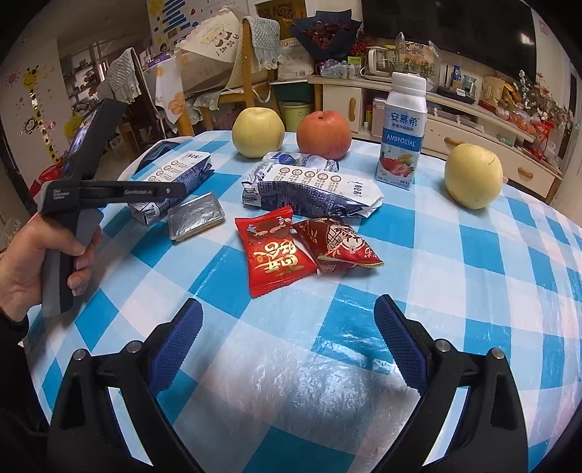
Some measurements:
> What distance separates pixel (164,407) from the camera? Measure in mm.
103 mm
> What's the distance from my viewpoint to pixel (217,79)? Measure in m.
1.125 m
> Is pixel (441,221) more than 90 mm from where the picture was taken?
Yep
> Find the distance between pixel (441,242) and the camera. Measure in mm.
179 mm
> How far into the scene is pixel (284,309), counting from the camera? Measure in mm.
156 mm
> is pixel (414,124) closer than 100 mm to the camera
Nope
